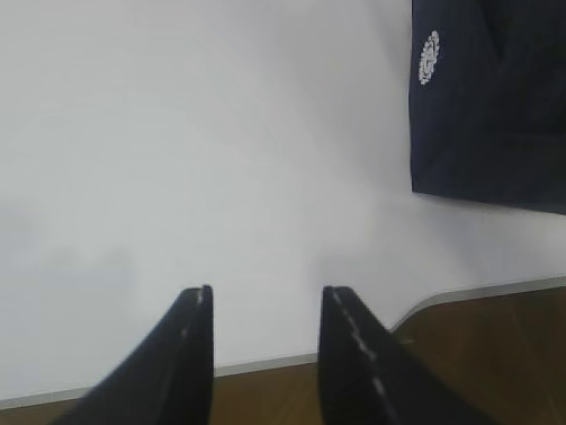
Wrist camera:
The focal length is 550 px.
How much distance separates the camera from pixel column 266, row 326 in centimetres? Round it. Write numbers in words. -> thirty-five centimetres
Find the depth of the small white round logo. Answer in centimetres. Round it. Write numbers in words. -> thirty-seven centimetres
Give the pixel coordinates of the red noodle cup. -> not in frame
